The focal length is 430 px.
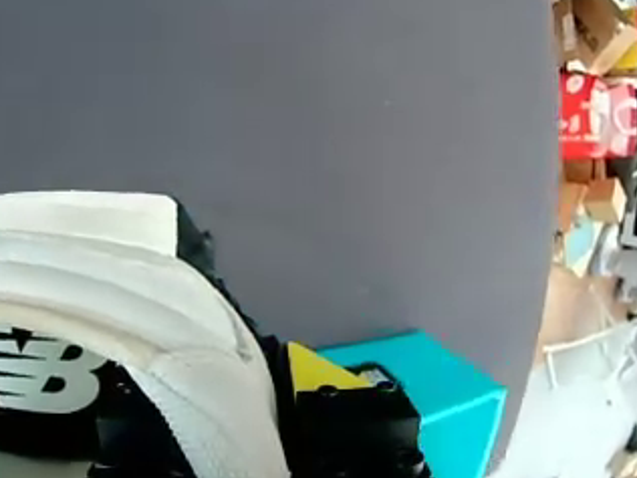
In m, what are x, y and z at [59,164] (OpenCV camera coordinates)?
(-0.207, -0.056, 0.294)

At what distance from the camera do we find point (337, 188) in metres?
0.389

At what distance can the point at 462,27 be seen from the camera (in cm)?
40.8

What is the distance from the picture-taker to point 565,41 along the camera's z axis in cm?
125.2

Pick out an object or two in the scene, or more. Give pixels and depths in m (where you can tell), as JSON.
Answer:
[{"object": "shoebox", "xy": [414, 382]}, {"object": "sneaker", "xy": [206, 394], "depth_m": 0.072}]

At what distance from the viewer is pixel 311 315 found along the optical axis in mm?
407

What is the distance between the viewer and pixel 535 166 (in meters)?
0.488

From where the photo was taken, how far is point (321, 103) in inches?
14.41

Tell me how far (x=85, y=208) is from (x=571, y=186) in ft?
5.904

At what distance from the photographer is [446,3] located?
0.395m

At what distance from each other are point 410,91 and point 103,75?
28.5cm

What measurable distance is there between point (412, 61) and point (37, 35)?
0.349 m

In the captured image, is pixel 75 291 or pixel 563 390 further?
pixel 563 390

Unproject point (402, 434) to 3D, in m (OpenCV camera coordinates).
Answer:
(0.018, 0.040, 0.079)

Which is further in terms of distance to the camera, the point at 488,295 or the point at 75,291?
the point at 488,295

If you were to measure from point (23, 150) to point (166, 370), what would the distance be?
1.014 ft

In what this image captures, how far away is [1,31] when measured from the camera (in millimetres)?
247

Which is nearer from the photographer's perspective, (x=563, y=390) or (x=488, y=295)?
(x=488, y=295)
